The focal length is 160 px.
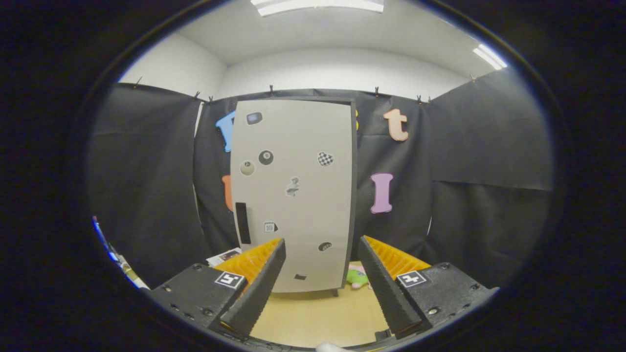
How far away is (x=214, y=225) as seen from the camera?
984mm

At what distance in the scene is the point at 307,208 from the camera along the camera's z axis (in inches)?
18.50

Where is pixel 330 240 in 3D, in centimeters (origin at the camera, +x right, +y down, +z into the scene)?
(4.4, 24.4, 49.2)

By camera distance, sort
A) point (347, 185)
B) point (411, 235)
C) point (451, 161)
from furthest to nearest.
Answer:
point (411, 235)
point (451, 161)
point (347, 185)

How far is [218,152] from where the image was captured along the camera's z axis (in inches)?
39.04

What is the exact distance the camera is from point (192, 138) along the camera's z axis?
2.895ft

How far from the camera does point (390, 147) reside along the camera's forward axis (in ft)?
3.25

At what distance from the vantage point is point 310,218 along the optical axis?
474 millimetres

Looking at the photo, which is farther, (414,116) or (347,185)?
(414,116)

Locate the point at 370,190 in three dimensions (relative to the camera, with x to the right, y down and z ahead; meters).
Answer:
(0.351, 0.101, 1.008)

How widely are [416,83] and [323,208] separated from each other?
59.03 inches

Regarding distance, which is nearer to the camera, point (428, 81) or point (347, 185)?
point (347, 185)

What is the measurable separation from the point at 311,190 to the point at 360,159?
0.64m

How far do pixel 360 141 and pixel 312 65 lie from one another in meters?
0.94

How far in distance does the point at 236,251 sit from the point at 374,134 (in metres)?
1.27

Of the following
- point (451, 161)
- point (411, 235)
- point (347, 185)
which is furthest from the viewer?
point (411, 235)

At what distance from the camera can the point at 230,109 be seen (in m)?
0.99

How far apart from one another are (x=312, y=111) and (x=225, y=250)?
50.79 inches

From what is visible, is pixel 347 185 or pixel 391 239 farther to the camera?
pixel 391 239

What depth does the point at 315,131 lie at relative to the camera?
0.46m

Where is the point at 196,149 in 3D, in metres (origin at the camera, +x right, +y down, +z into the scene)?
(-0.928, -0.244, 0.919)

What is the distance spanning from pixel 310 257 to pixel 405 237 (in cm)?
89.0

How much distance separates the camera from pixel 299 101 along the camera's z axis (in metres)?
0.44
